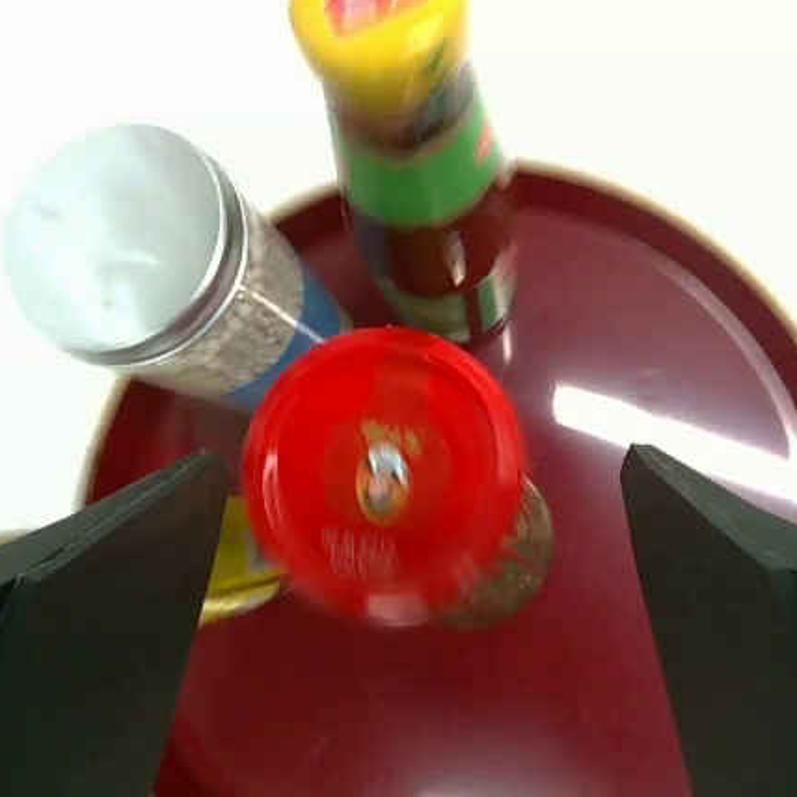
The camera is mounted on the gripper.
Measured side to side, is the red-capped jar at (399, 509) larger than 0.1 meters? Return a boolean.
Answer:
false
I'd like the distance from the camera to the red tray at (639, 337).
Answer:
Roughly 305 millimeters from the viewpoint.
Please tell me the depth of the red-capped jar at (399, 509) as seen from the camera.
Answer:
About 166 millimeters.
